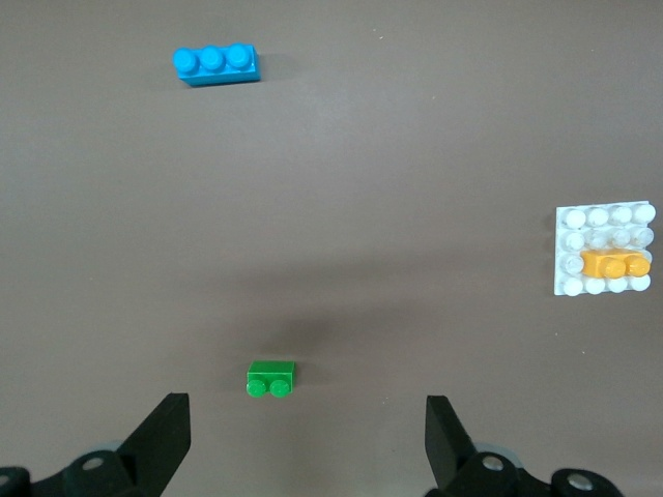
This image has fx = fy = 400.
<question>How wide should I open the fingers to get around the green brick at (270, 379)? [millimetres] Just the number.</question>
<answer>66</answer>
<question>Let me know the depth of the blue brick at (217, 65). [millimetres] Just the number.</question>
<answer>464</answer>
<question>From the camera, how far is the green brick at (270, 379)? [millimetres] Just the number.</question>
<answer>552</answer>
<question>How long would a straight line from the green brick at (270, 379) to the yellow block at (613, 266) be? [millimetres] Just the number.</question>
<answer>478</answer>
